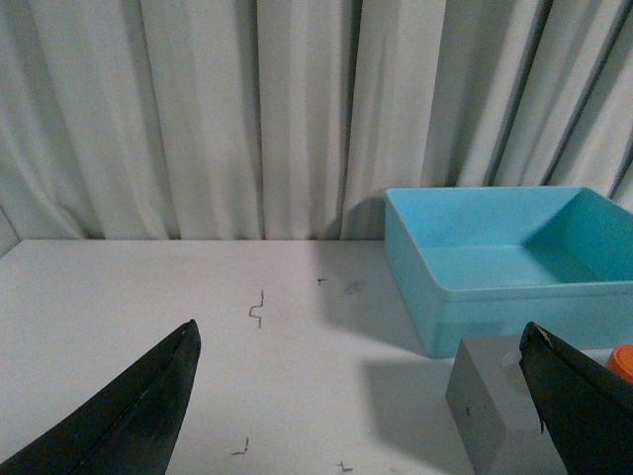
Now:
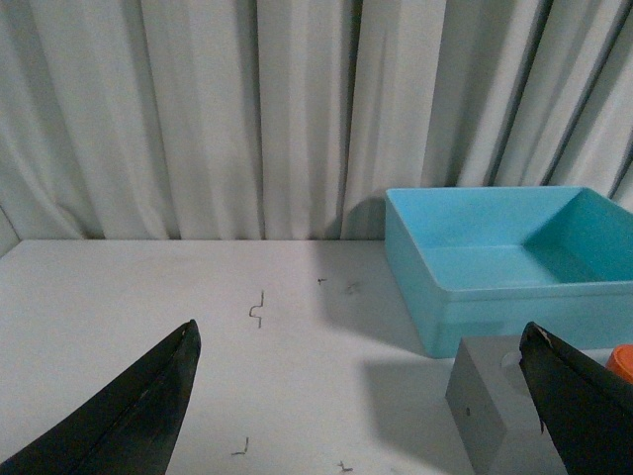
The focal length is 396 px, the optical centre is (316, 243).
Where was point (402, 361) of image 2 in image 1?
[401, 361]
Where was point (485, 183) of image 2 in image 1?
[484, 183]
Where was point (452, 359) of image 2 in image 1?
[452, 359]
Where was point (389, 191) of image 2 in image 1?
[388, 191]
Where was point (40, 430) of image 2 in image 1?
[39, 431]
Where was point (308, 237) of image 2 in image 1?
[307, 237]
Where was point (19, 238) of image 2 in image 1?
[18, 239]
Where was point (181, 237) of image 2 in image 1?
[181, 236]
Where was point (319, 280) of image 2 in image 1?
[319, 280]
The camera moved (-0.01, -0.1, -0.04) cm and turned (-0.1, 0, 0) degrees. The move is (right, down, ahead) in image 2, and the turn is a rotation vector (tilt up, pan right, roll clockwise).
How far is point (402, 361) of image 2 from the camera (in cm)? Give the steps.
Same point in image 1: (401, 361)
Lens distortion: small
Corrected for the turn = (401, 361) rotated by (0.1, 0, 0) degrees = (401, 360)
Disparity in x = 401 - 402 = -1 px, too small to triangulate
Depth ≈ 42.9 cm
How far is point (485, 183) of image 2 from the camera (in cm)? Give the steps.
Same point in image 1: (484, 183)
Lens distortion: small
Corrected for the turn = (484, 183) rotated by (0.1, 0, 0) degrees = (484, 182)
Disparity in x = 484 - 485 = -1 px, too small to triangulate
Depth ≈ 59.7 cm
